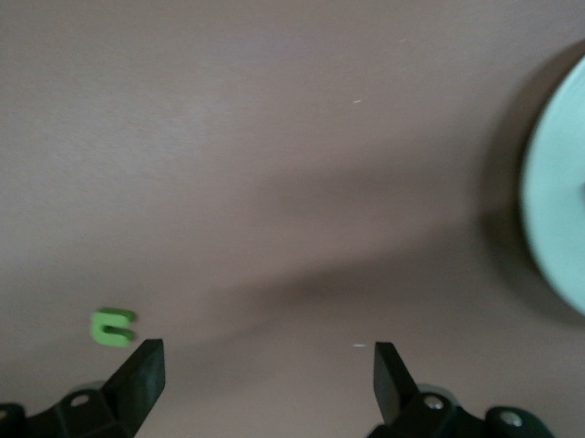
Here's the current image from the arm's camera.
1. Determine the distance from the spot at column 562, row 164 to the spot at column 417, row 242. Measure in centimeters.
9.9 centimeters
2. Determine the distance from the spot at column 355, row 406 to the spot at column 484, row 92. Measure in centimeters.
22.9 centimeters
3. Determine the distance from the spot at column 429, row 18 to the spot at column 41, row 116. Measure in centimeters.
24.3 centimeters
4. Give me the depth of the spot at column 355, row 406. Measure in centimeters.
25.8 centimeters
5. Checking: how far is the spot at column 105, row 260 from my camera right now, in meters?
0.238 meters
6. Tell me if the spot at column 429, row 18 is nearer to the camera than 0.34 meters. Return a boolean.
True
